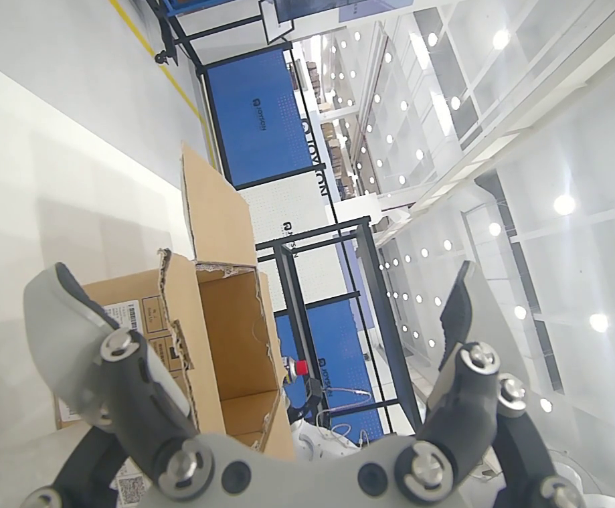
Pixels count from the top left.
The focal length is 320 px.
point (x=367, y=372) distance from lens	3.35 m.
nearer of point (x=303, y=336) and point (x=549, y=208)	Point (x=303, y=336).
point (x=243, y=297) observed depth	0.59 m.
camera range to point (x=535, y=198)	4.95 m.
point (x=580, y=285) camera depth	4.45 m.
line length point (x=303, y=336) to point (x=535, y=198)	5.27 m.
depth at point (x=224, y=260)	0.39 m.
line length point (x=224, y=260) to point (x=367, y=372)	3.28 m.
